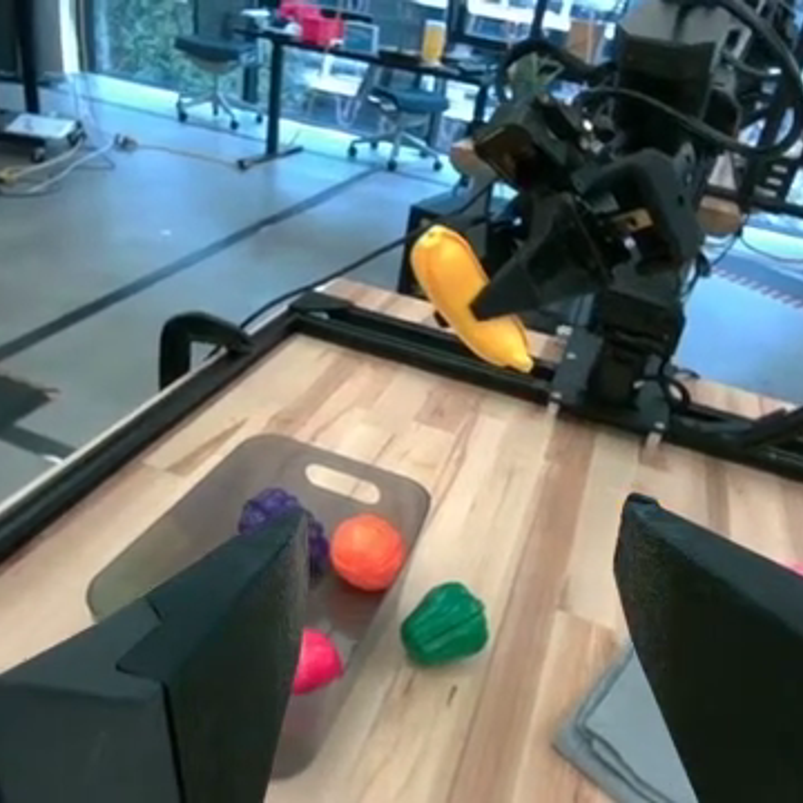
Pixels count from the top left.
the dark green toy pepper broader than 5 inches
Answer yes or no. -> No
